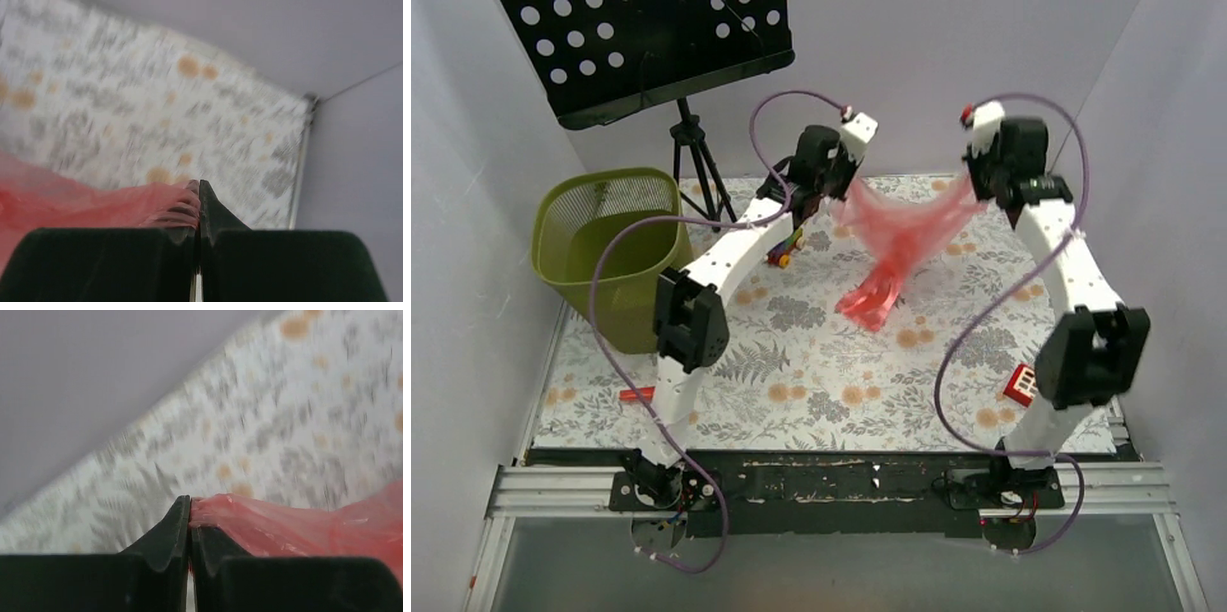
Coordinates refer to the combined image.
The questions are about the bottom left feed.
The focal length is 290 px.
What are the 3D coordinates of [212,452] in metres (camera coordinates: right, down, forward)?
(0.015, -0.011, 0.394)

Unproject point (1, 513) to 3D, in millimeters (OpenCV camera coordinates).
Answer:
(-298, 77, 421)

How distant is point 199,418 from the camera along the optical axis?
0.41 m

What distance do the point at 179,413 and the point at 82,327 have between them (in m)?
0.17

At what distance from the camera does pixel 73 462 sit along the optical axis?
1.409ft

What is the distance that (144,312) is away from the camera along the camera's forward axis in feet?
1.08

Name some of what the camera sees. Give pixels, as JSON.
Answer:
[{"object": "film", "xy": [318, 526]}]

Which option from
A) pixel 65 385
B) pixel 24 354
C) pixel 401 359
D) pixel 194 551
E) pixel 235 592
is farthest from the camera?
pixel 401 359

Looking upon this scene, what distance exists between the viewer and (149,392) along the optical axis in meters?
0.43

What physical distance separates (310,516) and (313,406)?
0.477 ft

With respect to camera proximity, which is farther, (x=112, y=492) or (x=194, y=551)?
(x=112, y=492)

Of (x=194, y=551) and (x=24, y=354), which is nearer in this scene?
(x=194, y=551)

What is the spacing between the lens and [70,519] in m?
0.40

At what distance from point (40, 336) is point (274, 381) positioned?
287mm

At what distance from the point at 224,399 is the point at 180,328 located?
0.11 metres

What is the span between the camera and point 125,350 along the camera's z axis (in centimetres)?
35.1

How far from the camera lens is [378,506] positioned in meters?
0.33

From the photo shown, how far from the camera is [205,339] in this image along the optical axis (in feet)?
1.37
